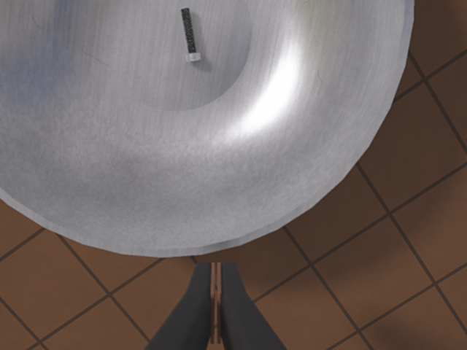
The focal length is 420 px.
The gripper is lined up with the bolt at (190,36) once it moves 0 in to the left and 3 in up.
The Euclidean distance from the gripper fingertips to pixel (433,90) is 5 in.
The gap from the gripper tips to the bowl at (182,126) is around 3 in.
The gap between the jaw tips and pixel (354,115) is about 3 in.
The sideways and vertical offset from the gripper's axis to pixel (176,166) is 1 in to the left and 1 in up.
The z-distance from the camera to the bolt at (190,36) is 7 in.
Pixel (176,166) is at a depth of 7 in.
